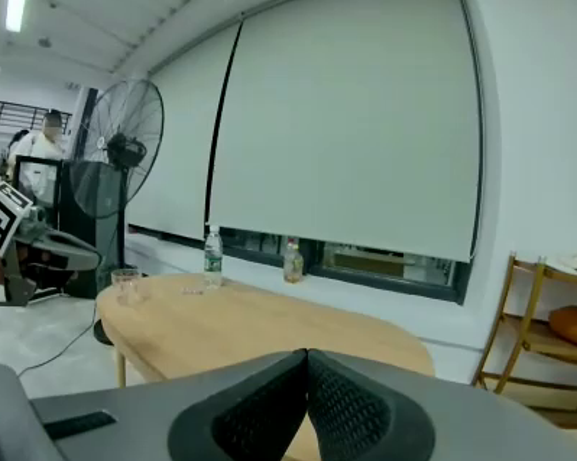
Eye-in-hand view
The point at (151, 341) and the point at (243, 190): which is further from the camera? the point at (243, 190)
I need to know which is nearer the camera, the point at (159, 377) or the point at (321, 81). the point at (159, 377)
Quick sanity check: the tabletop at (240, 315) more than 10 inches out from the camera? yes
